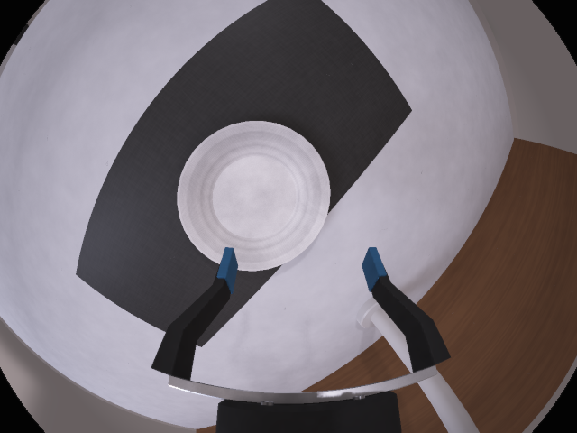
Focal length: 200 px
The estimated depth of pixel x=458, y=196 from the camera is 37 centimeters.
The straight-line distance between the plate located at x=253, y=195 and pixel x=234, y=299 is 16 centimeters.
The camera is separated from pixel x=265, y=211 by 25 centimeters.
As for pixel x=340, y=201 and the plate located at x=253, y=195, the farther away is pixel x=340, y=201.
Behind pixel x=216, y=192, at a greater camera distance, sits pixel x=279, y=349, by 14 centimeters.
Measured from the camera, pixel x=197, y=230 is 22 centimeters away.
Seen from the camera, pixel x=234, y=299 lies at a depth of 28 centimeters.
Pixel x=216, y=192 and pixel x=279, y=349 sit about 34 centimeters from each other.
